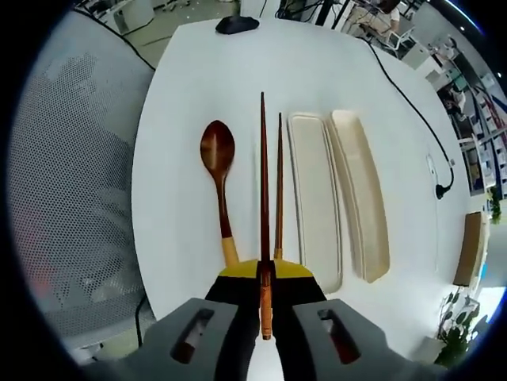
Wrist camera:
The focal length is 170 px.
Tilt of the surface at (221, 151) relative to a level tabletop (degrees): 20
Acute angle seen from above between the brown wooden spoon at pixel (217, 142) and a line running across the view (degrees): 85
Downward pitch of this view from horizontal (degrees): 79
